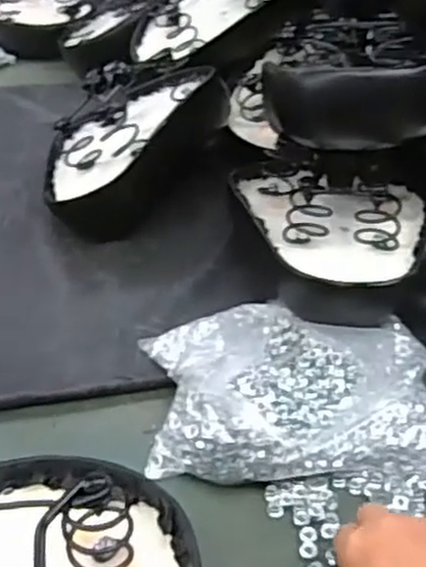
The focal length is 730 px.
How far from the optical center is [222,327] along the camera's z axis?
0.67 meters

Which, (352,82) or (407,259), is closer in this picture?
(352,82)

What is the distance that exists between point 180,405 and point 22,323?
0.649ft

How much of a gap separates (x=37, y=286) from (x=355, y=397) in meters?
0.34

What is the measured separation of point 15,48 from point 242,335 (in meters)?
0.85

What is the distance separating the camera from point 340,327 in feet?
2.17

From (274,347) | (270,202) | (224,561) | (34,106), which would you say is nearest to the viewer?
(224,561)

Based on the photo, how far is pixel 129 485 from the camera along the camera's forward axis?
511 millimetres

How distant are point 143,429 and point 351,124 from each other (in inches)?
12.40

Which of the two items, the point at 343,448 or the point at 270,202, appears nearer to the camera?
the point at 343,448

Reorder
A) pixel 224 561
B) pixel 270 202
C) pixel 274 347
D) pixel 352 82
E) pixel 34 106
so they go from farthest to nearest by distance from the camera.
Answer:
pixel 34 106 → pixel 270 202 → pixel 274 347 → pixel 352 82 → pixel 224 561

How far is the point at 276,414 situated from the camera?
0.59 metres

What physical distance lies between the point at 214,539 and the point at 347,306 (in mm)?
230

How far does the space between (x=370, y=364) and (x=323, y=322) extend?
0.198 ft

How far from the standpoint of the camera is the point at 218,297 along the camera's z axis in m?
0.74

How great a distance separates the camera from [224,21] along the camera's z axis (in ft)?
3.40

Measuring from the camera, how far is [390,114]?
1.987ft

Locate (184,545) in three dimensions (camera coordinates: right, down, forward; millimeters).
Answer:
(-17, 162, 460)

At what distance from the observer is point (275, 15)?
96.9 cm

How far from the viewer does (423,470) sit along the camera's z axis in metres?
0.58

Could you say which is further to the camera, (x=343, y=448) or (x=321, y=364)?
(x=321, y=364)

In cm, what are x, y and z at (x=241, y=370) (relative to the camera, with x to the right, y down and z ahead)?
(2.4, 7.4, 62.4)

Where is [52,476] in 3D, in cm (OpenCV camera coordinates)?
(-11.3, 13.6, 52.6)
